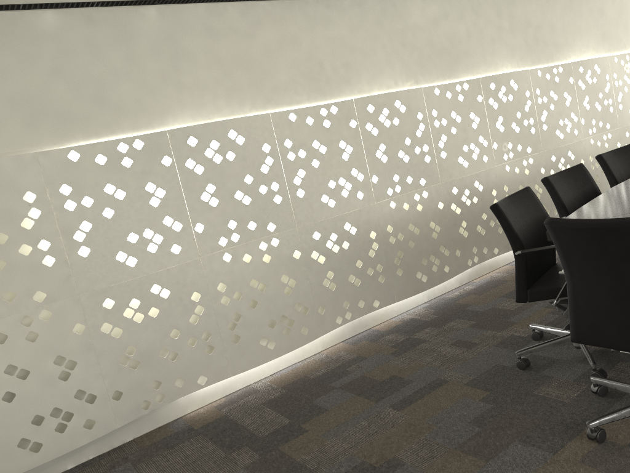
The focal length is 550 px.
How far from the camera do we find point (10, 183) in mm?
2300

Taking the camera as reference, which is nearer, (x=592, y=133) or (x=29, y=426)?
(x=29, y=426)

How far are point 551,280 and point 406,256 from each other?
1267 millimetres

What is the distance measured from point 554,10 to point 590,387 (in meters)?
3.60

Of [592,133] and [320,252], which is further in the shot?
[592,133]

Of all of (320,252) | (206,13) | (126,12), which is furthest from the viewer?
(320,252)

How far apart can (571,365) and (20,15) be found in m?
2.84

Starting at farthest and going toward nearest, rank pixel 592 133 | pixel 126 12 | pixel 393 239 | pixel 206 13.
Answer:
pixel 592 133, pixel 393 239, pixel 206 13, pixel 126 12

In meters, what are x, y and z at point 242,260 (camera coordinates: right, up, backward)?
(-0.39, -0.13, -2.92)

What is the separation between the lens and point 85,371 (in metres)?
2.47

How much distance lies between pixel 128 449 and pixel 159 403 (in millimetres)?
240

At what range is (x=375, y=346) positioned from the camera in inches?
123

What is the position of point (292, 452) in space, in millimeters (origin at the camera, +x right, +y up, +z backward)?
(-90, -862, -2176)

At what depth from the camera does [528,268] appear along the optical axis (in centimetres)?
234

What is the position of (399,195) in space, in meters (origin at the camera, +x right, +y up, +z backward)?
(0.55, 0.27, -3.54)

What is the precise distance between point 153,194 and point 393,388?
4.82 ft

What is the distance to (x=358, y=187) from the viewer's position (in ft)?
10.9

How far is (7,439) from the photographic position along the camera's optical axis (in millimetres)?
2288

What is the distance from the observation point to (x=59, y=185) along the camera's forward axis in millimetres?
2418

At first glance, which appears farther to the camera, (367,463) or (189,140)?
(189,140)

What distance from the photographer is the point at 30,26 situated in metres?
2.41

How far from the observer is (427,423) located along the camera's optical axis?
2.17m

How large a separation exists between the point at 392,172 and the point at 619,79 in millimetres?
2930
